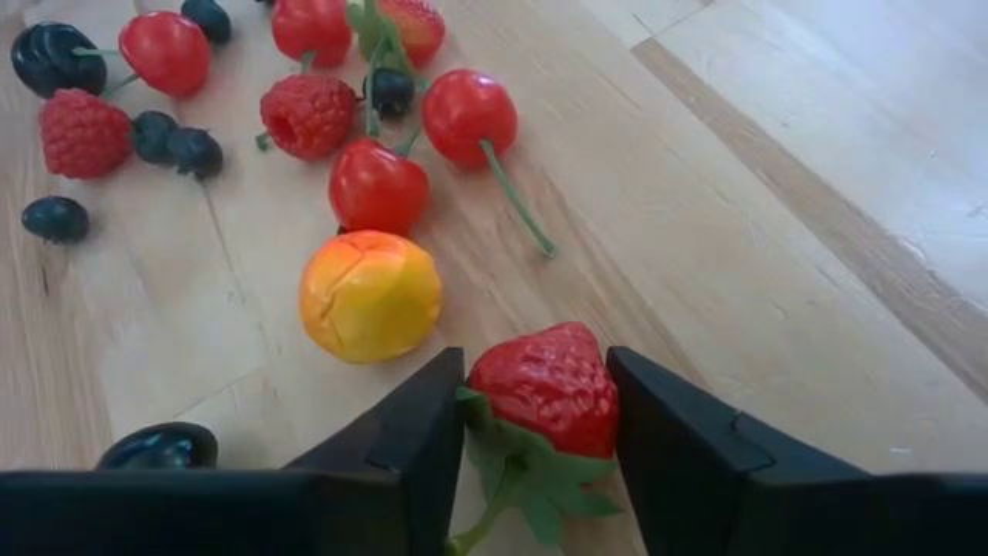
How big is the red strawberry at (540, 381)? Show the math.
Real size ≈ 2.3 cm
Edges: (525, 335), (564, 451)
Size in the image = √((564 - 525)² + (451 - 335)²) = 122 px
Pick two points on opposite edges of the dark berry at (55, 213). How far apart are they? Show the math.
Real size ≈ 1.4 cm
Edges: (55, 196), (55, 243)
Size in the image = 243 - 196 = 47 px
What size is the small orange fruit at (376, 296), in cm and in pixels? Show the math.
Real size ≈ 3.0 cm
Edges: (300, 296), (440, 296)
Size in the image = 440 - 300 = 140 px
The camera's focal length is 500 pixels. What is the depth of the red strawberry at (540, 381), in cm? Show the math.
Depth = focal length × real size / size in the image = 500 × 2.3 / 122 = 9.4 cm
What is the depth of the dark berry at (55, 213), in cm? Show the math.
Depth = focal length × real size / size in the image = 500 × 1.4 / 47 = 14.9 cm
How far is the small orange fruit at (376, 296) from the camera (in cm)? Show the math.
Depth = focal length × real size / size in the image = 500 × 3.0 / 140 = 10.7 cm
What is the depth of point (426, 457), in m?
0.066
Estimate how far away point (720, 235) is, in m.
0.123
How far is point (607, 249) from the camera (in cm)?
12.6
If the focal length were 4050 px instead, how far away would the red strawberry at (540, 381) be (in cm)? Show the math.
Depth = focal length × real size / size in the image = 4050 × 2.3 / 122 = 76.4 cm
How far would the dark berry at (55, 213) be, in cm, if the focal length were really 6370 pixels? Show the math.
Depth = focal length × real size / size in the image = 6370 × 1.4 / 47 = 189.7 cm
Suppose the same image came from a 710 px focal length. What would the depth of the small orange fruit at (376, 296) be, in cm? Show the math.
Depth = focal length × real size / size in the image = 710 × 3.0 / 140 = 15.2 cm
